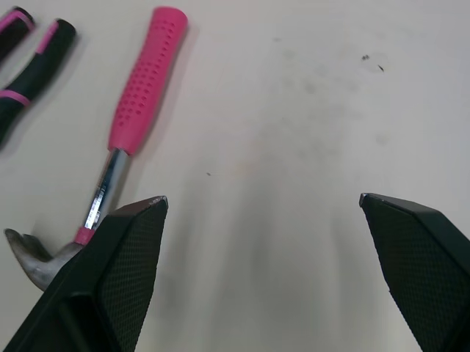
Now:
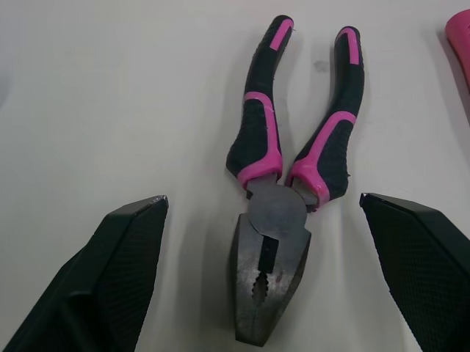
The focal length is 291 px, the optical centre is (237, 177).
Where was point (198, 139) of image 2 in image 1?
out of view
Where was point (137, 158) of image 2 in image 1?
out of view
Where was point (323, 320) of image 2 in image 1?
out of view
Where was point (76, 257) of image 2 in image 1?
on the gripper
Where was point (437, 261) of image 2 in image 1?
on the gripper
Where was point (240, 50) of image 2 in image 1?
out of view
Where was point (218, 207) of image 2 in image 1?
out of view
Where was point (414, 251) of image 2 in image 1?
on the gripper
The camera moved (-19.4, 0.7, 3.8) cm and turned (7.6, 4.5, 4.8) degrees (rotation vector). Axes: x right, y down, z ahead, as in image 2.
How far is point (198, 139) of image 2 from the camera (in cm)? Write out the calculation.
Same point in image 1: out of view, so can't triangulate
Depth ≈ 13.3 cm
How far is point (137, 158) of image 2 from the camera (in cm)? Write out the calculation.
Same point in image 1: out of view, so can't triangulate
Depth ≈ 12.8 cm
